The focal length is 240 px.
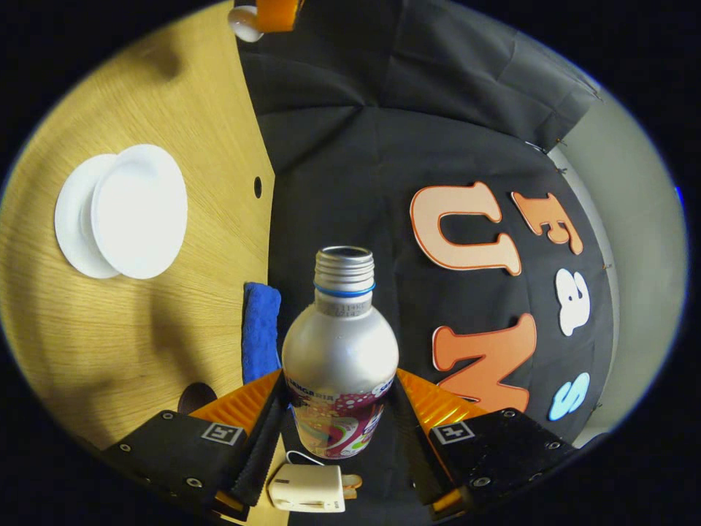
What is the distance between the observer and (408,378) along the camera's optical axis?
0.119 m

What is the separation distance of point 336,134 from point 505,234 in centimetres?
58.1

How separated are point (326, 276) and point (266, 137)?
27.02 inches

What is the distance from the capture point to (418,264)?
0.517 meters

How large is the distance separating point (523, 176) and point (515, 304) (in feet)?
1.821

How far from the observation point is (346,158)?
1.981 ft

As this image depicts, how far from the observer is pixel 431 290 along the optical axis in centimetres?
49.2

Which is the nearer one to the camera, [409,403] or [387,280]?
[409,403]

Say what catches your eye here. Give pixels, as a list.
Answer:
- uncapped silver water bottle [339, 352]

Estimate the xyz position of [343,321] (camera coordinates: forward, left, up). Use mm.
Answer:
(99, 3, -29)

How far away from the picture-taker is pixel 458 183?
59.1 cm

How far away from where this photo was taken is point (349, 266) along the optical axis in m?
0.093

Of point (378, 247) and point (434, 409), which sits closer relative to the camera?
point (434, 409)

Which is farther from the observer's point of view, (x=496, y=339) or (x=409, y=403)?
(x=496, y=339)

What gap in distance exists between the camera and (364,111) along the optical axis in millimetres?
611

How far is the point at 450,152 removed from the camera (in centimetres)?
61.6

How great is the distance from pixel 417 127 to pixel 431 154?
0.417ft

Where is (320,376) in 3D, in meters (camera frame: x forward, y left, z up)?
(0.091, 0.012, -0.056)
